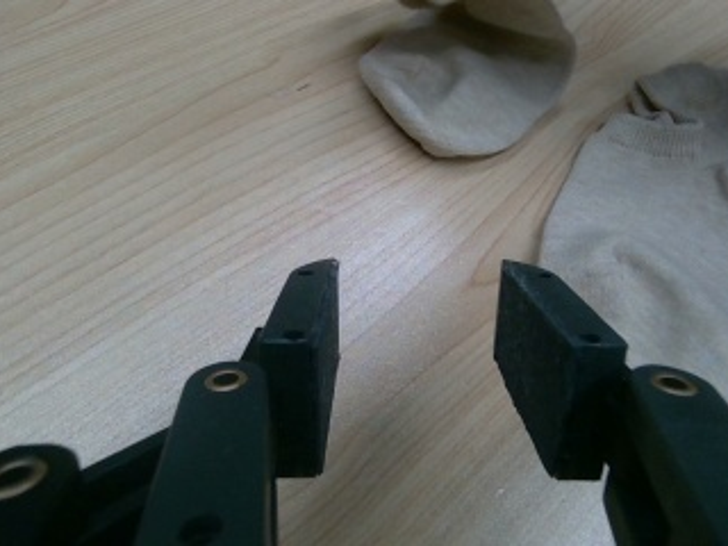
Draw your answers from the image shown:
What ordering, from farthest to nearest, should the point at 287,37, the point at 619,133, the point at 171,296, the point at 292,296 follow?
the point at 287,37, the point at 619,133, the point at 171,296, the point at 292,296

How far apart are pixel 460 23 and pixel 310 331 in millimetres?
188

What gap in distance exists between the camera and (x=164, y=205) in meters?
0.162

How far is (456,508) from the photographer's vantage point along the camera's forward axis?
120 millimetres

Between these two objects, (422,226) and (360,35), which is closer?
(422,226)

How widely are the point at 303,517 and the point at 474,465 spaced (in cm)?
4.4

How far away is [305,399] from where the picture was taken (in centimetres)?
7.3

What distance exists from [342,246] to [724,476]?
12.1 centimetres

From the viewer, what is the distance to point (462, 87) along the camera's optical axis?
19.7 cm

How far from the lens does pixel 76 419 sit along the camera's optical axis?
125 mm

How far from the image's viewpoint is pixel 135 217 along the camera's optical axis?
159 mm

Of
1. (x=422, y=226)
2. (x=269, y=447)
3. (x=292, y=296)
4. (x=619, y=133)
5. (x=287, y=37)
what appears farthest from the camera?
(x=287, y=37)

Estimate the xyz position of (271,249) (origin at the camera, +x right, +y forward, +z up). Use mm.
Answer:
(-29, 156, 8)

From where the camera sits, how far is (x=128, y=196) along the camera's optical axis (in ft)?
0.536

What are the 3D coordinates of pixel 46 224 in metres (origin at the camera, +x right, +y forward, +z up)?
(-0.100, 0.155, 0.015)

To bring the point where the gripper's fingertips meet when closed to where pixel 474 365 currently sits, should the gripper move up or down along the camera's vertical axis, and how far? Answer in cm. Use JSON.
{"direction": "down", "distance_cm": 2.0}

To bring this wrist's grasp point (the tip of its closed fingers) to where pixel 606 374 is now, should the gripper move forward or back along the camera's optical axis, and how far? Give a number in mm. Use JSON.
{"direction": "back", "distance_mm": 42}

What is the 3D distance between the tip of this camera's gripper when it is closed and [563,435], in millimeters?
47

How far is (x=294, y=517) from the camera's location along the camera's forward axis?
116mm

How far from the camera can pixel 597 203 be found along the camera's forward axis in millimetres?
170

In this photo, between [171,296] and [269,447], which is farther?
[171,296]

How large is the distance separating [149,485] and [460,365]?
0.308 feet

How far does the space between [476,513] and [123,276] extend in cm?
11.8

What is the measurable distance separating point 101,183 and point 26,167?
1.06 inches

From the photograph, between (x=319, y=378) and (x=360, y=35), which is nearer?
(x=319, y=378)

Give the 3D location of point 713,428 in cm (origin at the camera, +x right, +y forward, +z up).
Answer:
(4.1, 5.7, -1.8)

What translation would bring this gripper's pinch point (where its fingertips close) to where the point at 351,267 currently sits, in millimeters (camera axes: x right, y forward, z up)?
(-16, 42, 8)
